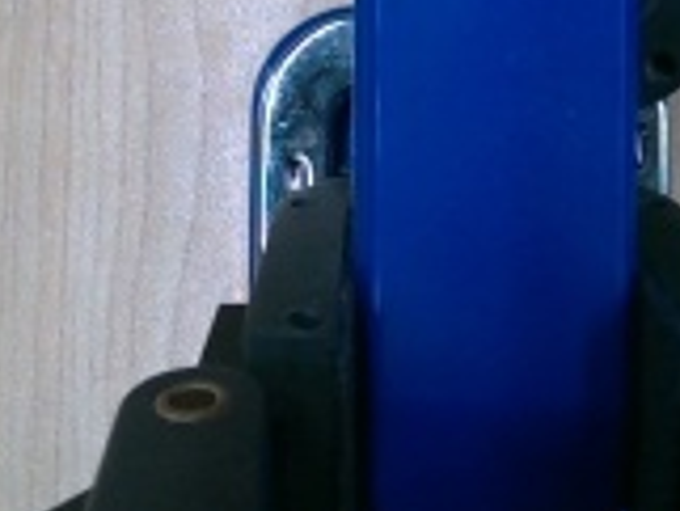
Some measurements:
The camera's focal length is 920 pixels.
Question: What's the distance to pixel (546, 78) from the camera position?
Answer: Somewhere near 69 mm.

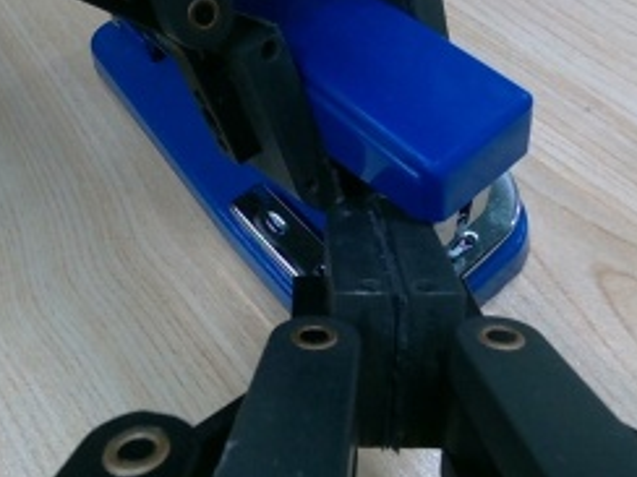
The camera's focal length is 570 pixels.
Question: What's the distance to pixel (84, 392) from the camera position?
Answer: Somewhere near 124 mm.

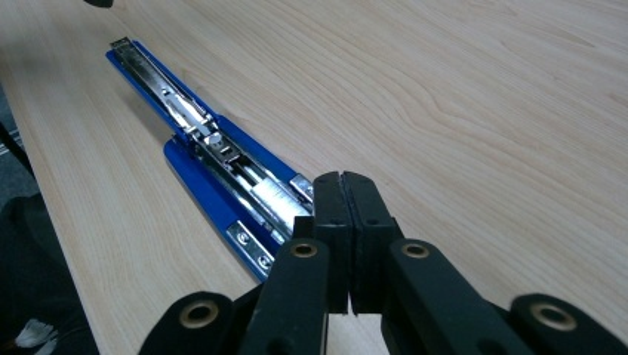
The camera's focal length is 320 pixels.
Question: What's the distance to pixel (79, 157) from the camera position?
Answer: Somewhere near 223 mm.

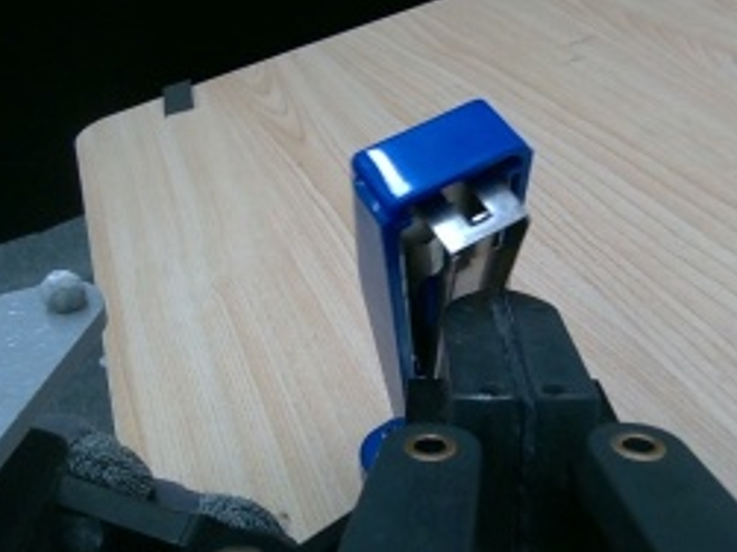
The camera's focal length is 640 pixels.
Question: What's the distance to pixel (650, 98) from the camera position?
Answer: Somewhere near 333 mm.

